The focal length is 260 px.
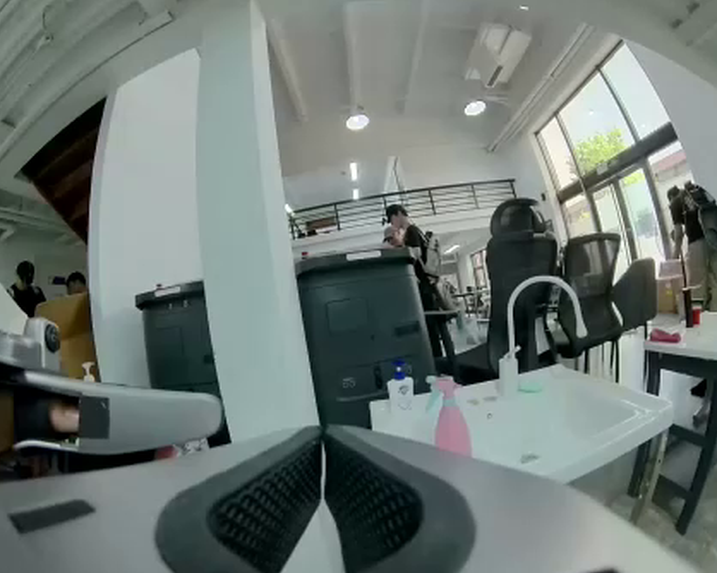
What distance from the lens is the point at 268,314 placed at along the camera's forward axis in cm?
61.3

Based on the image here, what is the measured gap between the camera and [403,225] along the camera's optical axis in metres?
2.58

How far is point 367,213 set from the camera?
628.9 centimetres

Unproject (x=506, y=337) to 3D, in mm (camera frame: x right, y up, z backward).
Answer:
(630, -210, -1023)

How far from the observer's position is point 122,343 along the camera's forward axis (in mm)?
894

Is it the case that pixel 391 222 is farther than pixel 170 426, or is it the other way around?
pixel 391 222

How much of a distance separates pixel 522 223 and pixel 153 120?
2059mm

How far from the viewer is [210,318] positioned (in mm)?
611

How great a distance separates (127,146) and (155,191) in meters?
0.31

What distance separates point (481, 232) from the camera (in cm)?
636.6

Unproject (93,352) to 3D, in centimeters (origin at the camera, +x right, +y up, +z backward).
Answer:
(-118.3, -29.7, -80.1)

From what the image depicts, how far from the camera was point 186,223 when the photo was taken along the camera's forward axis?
4.282ft

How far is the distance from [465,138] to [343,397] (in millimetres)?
7280

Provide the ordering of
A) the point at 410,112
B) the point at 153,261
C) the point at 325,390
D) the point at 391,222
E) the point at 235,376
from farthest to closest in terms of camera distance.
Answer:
the point at 410,112, the point at 391,222, the point at 153,261, the point at 325,390, the point at 235,376

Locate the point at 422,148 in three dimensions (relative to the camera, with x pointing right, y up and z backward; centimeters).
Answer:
(169.2, 352.5, -618.4)

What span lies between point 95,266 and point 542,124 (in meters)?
7.95

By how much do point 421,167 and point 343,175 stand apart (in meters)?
1.96

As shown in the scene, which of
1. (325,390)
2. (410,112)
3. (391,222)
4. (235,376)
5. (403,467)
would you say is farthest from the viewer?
(410,112)

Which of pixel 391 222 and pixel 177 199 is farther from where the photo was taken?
pixel 391 222

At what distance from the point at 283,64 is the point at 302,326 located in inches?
207.73

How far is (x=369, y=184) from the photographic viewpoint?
6333 millimetres

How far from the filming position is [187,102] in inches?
54.16

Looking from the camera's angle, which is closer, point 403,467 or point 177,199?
point 403,467
